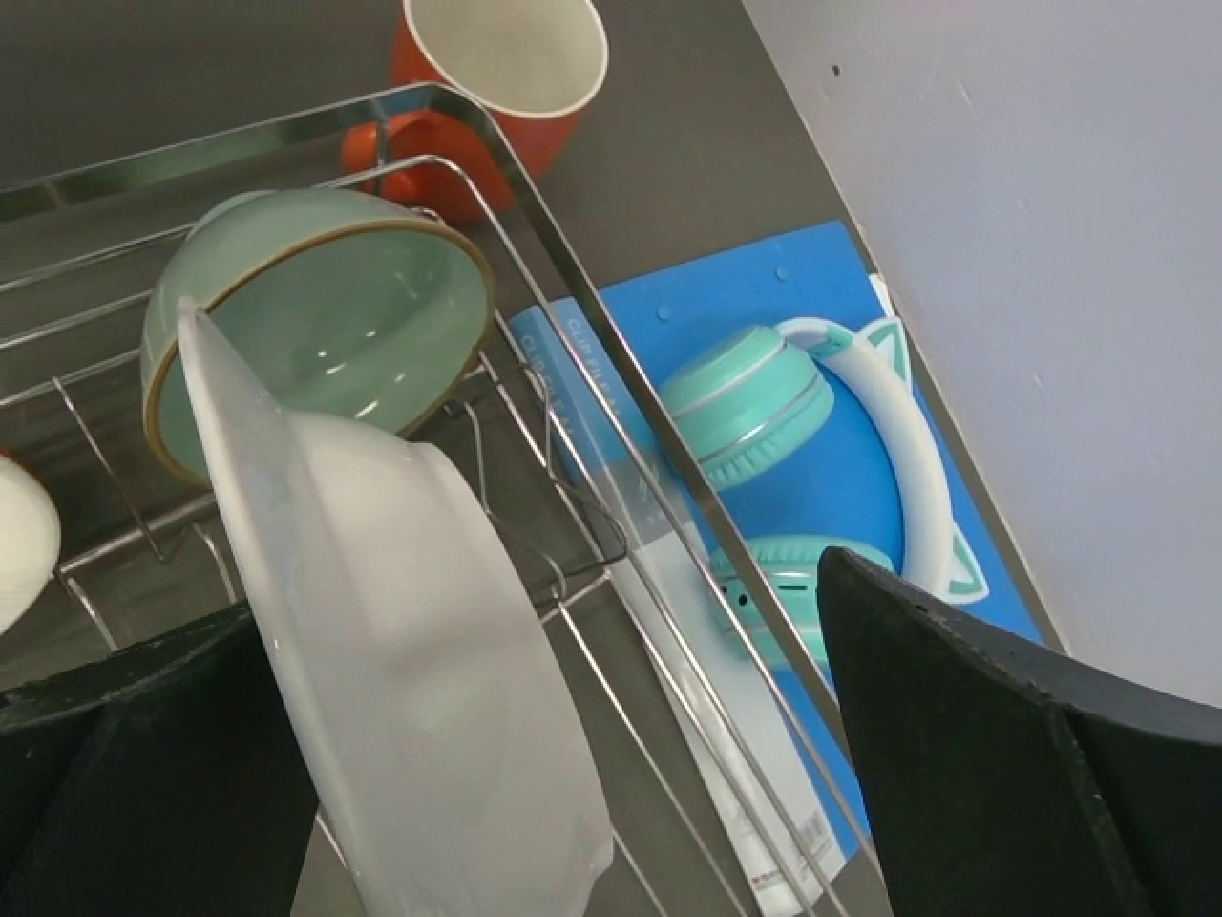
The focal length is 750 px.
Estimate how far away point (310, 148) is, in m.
0.348
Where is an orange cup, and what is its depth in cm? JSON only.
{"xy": [527, 58], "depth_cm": 33.1}
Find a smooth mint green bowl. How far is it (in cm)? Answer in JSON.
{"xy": [350, 297], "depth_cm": 26.0}
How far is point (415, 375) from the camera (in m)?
0.291
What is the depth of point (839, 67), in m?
0.465
